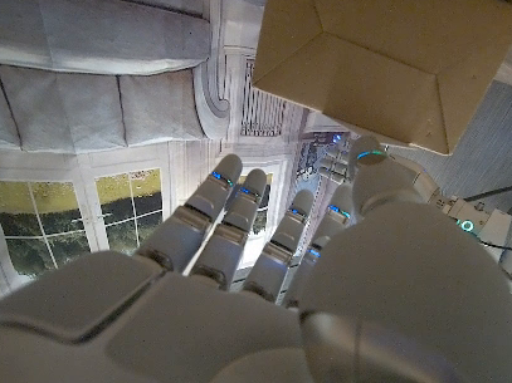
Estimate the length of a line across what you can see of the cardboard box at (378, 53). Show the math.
Actual span ~ 14.5 cm
Edges: (262, 26), (492, 80)
Span in pixels = sqrt((492 - 262)**2 + (80 - 26)**2) = 236 px
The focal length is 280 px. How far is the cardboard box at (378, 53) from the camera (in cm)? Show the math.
Depth = focal length * actual span / span in pixels = 280 * 14.5 / 236 = 17.2 cm
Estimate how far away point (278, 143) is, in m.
0.890
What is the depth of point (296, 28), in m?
0.170
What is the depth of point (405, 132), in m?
0.193
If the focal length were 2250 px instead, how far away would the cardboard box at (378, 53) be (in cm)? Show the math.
Depth = focal length * actual span / span in pixels = 2250 * 14.5 / 236 = 138.2 cm
